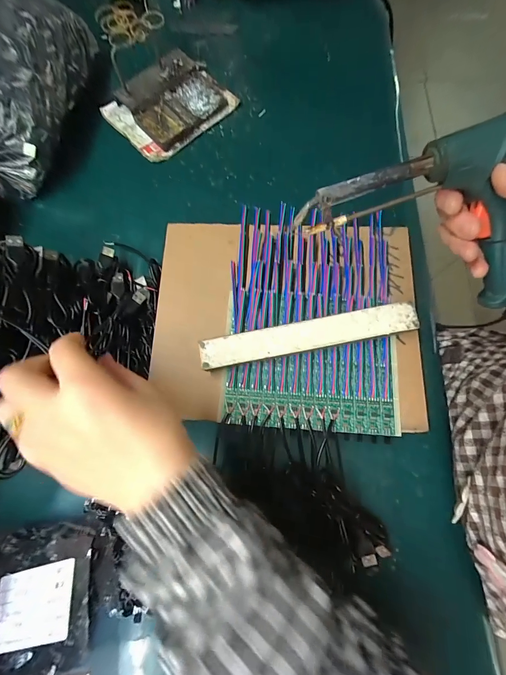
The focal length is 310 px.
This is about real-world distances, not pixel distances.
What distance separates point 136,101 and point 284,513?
523 millimetres

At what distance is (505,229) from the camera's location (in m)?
0.237

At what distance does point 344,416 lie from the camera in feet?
0.942

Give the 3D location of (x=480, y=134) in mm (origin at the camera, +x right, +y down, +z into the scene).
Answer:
(151, -134, 207)

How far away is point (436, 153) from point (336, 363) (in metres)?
0.180

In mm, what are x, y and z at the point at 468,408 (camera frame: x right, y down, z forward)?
(207, 68, 301)

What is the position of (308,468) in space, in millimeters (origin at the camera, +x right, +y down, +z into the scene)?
(56, 131, 313)

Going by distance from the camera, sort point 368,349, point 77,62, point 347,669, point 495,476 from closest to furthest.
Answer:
point 347,669, point 495,476, point 368,349, point 77,62

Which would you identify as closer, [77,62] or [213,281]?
[213,281]

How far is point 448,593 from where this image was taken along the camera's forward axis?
28.2cm

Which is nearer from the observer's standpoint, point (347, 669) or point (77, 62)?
point (347, 669)

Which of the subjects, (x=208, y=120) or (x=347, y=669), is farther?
(x=208, y=120)

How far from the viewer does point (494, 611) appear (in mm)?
282

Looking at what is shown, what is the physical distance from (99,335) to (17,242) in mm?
110

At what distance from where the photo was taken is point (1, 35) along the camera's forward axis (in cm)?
32.0

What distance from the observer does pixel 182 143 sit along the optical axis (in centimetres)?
41.0

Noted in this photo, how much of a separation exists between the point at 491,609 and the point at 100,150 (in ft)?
2.196

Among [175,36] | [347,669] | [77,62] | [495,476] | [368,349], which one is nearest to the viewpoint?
[347,669]

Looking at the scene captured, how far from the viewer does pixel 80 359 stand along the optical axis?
0.649 feet

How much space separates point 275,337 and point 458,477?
208 millimetres

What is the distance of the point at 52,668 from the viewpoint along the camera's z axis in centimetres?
25.0

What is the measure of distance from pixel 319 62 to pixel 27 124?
0.472 meters

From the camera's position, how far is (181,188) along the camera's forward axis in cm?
39.4
